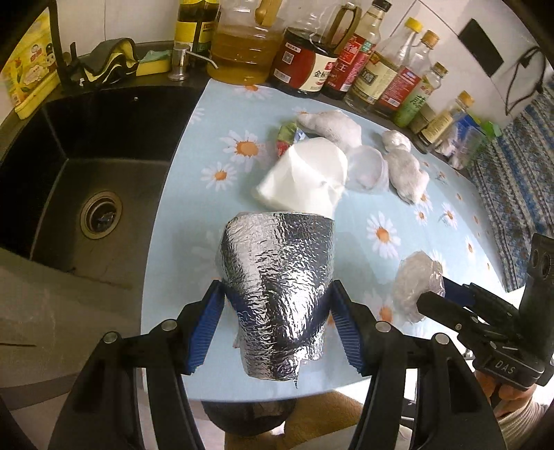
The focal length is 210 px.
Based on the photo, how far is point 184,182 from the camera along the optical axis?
0.194 m

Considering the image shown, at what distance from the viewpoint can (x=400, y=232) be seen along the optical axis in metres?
0.260

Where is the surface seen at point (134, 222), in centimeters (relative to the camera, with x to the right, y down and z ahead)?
(-28.0, -1.6, 34.8)

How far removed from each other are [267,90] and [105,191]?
15.26 inches

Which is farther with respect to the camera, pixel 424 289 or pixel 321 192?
pixel 321 192

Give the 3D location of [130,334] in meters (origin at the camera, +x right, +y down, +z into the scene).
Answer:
(-0.120, 0.084, 0.128)

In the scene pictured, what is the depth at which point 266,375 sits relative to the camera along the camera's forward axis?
9.1cm

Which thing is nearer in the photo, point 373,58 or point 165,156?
point 373,58

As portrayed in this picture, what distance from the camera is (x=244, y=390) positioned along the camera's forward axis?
0.454 ft

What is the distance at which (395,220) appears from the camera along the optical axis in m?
0.265

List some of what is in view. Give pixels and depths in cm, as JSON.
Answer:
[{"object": "foil wad", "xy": [277, 277], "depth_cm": 9.3}]

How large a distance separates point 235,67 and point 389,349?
1.245 feet

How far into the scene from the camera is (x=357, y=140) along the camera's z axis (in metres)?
0.258

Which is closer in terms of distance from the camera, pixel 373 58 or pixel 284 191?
pixel 284 191

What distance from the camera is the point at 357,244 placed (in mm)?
228

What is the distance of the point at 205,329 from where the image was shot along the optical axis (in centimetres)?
8.4

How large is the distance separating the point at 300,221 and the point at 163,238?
12.8 centimetres

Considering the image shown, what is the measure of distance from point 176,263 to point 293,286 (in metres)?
0.115
